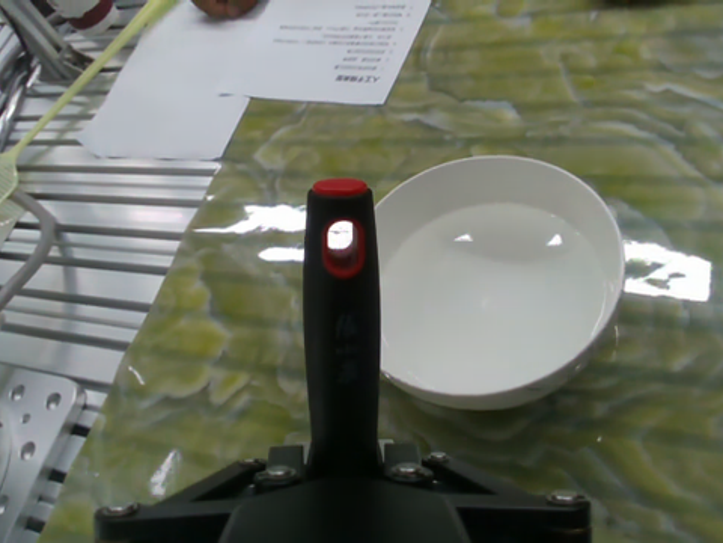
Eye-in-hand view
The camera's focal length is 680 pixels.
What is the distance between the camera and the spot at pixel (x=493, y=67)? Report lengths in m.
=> I'd estimate 0.647 metres.
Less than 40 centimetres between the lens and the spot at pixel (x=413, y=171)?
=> No
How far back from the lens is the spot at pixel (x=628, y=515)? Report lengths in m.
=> Approximately 0.416 metres.
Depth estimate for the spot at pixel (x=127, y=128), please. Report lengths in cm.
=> 78.7 centimetres from the camera.
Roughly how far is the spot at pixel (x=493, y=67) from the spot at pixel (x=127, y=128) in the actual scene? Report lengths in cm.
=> About 42.1 centimetres, straight-line.
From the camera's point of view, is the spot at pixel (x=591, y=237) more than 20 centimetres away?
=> Yes
